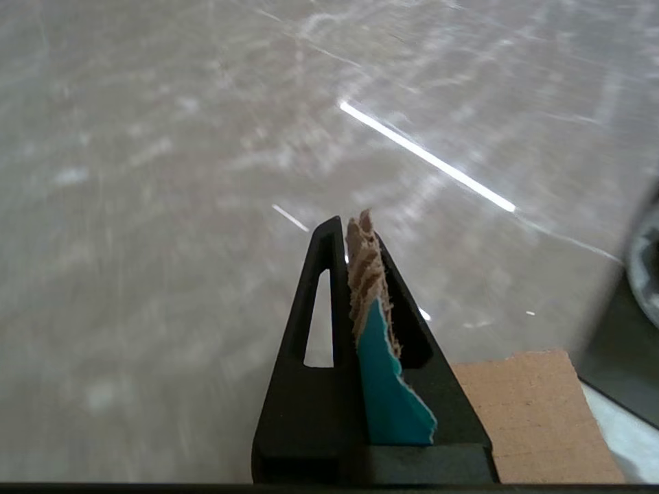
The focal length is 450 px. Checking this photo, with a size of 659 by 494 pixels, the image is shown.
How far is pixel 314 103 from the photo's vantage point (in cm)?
26.8

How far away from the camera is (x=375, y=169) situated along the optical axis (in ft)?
0.785

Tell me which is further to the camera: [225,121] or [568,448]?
[225,121]

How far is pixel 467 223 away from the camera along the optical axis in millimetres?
223

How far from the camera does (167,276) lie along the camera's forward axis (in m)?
0.189

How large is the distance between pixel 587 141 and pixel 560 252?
90 millimetres

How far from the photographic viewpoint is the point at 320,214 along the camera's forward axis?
21.7 cm

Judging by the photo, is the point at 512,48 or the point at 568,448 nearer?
the point at 568,448

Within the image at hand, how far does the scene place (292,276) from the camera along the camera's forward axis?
0.639 feet

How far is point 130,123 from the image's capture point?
24.4cm

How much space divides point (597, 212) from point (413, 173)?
9.6 centimetres

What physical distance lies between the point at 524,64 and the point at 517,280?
0.180 meters

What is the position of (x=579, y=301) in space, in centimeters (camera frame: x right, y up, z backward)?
(11.1, -2.4, -20.2)

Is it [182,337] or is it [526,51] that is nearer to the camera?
[182,337]

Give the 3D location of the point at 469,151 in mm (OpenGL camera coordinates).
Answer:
(78, 54, -254)

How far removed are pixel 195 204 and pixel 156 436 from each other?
4.24 inches

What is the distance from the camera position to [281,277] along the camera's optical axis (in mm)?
194
